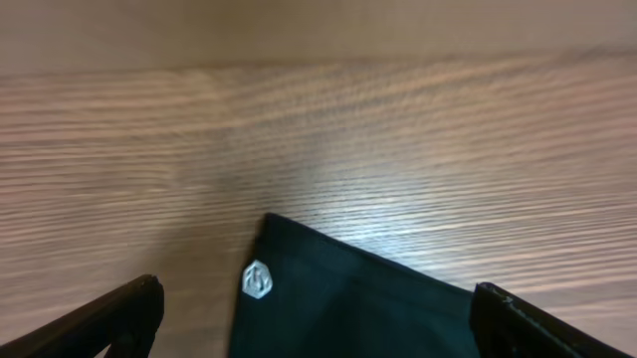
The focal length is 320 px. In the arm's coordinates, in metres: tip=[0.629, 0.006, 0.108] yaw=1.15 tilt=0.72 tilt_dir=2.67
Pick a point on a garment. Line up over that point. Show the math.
Garment: at (350, 306)
Where the gripper would land: (309, 281)
Error right in the image ≈ 0.024 m
Error up in the image ≈ -0.014 m
Image right, in the arm's axes = (cos(yaw), sin(yaw)) = (cos(1.15), sin(1.15)) = (0.408, 0.913)
Image up, in the arm's axes = (-sin(yaw), cos(yaw)) = (-0.913, 0.408)
Move = error right × image right + error up × image up = 0.024 × (0.408, 0.913) + (-0.014) × (-0.913, 0.408) = (0.023, 0.016) m
Target = tip + move = (0.629, 0.006) + (0.023, 0.016) = (0.652, 0.022) m
Length of the move = √(0.023² + 0.016²) = 0.028 m
Lined up to begin with (within 0.02 m)? 0.028 ≥ 0.02, so no
